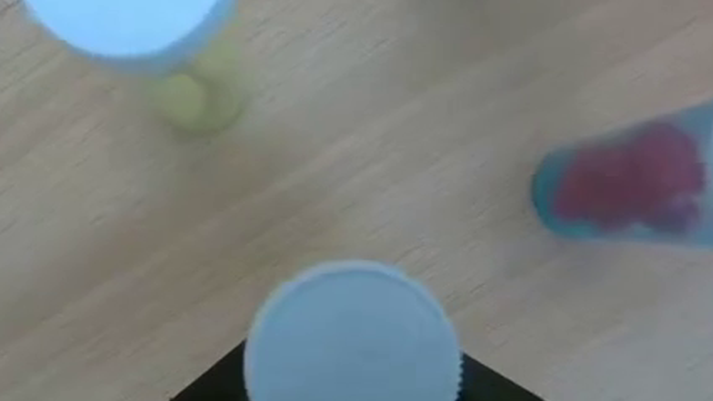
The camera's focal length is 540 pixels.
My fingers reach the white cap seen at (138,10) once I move 28 mm left, 61 mm up and 27 mm back.
